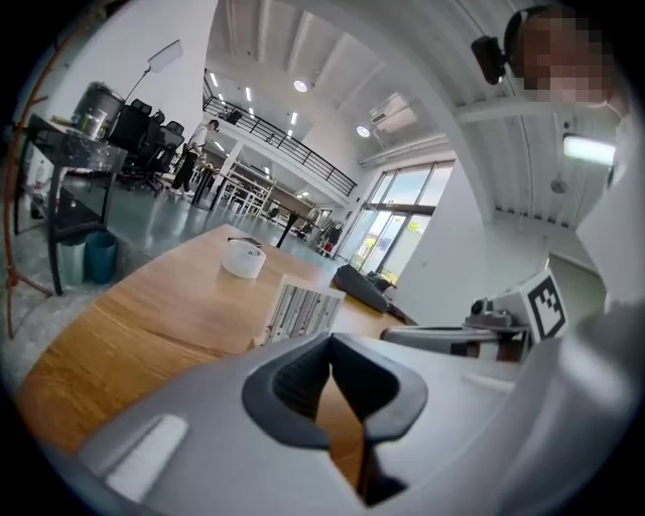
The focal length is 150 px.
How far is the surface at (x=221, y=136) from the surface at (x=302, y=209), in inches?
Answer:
Around 169.3 inches.
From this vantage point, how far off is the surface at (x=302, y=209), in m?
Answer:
About 6.460 metres from the camera.
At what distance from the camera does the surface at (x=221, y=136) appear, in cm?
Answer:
Approximately 389.0 centimetres.
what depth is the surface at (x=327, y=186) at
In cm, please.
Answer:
It's about 587.9 centimetres away.
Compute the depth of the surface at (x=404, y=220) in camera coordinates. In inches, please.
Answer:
152.2 inches.
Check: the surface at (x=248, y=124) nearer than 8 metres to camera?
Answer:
Yes.
